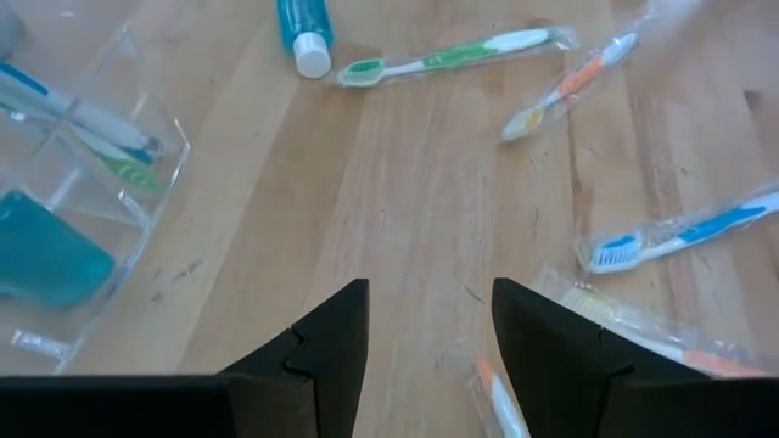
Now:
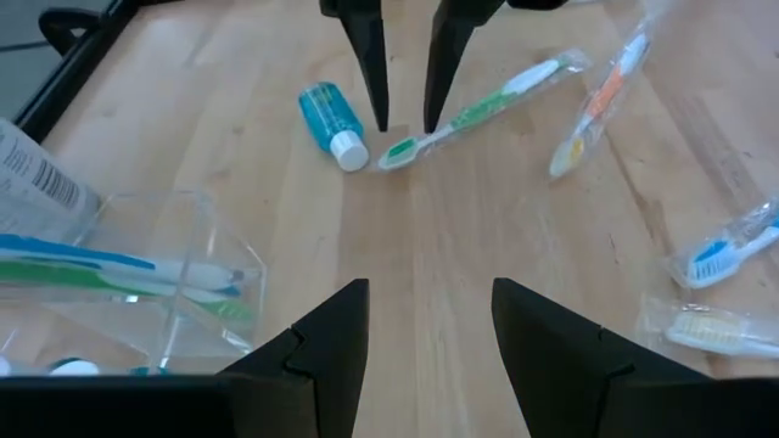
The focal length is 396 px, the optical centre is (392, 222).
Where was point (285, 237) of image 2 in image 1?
[219, 123]
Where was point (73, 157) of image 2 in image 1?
out of view
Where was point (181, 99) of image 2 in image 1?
out of view
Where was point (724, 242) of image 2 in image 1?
[633, 238]
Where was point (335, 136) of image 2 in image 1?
[301, 35]
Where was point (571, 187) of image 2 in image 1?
[517, 154]
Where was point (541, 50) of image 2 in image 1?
[536, 18]
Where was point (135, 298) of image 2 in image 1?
[21, 117]
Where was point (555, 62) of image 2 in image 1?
[546, 33]
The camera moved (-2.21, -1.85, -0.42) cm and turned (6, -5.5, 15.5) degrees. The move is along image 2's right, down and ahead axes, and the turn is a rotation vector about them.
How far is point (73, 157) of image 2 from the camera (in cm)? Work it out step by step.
In image 1: out of view, so can't triangulate
Depth ≈ 34.6 cm
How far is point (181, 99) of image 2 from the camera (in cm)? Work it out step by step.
In image 1: out of view, so can't triangulate
Depth ≈ 37.4 cm
